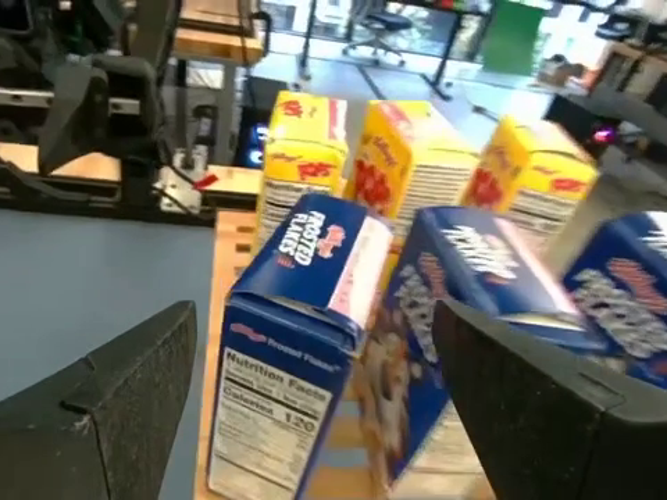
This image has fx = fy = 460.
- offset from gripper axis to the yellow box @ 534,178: right: 137 millimetres; up: 1 millimetre
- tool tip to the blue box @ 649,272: 165 millimetres
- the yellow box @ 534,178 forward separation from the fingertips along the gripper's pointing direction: 167 millimetres
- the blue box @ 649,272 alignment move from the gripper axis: right: 144 millimetres; down: 21 millimetres
